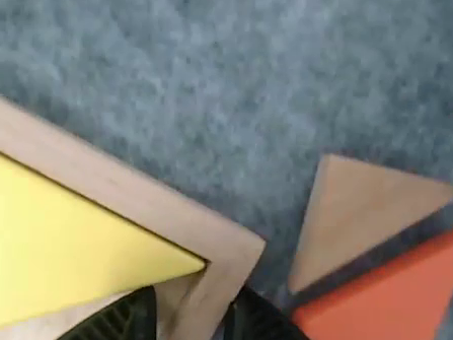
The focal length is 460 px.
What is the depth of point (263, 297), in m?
0.125
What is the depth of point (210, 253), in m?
0.112
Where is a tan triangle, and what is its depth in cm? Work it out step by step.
Pixel: (357, 211)
Edge pixels: (324, 155), (376, 245)
Size in pixels = √((376 − 324)² + (245 − 155)²) = 104 px
True size ≈ 2.6 cm
Depth = focal length × true size ÷ size in pixels = 460 × 2.6 ÷ 104 = 11.5 cm
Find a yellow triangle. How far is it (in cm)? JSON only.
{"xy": [3, 247], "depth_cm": 11.2}
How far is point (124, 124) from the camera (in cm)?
11.4
